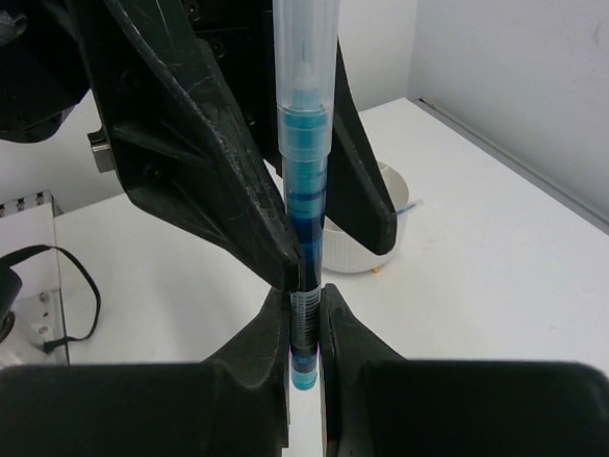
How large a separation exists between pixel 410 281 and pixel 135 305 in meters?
0.35

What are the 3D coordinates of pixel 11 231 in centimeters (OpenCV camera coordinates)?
(-44.7, 0.5, 62.7)

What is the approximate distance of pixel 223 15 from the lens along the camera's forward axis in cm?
13.1

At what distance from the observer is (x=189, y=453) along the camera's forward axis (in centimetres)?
3.0

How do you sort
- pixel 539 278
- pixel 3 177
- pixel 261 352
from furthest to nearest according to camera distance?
pixel 3 177, pixel 539 278, pixel 261 352

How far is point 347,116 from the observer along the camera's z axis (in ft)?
0.37

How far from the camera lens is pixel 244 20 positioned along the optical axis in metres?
0.13

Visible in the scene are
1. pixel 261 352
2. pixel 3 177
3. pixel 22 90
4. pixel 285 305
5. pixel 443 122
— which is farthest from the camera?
pixel 443 122

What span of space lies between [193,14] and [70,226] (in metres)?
0.60

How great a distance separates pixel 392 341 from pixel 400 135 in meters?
0.42

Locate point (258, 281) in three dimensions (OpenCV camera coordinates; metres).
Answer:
(-0.060, 0.069, 0.536)

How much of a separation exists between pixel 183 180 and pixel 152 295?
44.4cm

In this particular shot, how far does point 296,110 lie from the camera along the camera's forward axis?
0.241 feet

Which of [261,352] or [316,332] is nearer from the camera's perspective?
[261,352]

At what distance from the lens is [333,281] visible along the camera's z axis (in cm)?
52.9

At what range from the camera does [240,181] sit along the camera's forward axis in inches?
3.71

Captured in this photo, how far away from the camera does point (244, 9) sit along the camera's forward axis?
132 millimetres

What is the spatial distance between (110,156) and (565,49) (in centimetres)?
68.0

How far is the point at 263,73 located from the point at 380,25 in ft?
2.50

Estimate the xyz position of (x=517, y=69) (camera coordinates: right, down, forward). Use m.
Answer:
(0.356, -0.266, 0.672)

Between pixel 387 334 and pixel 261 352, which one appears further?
pixel 387 334

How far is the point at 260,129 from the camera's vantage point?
0.518 feet

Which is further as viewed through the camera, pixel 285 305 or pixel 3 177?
pixel 3 177
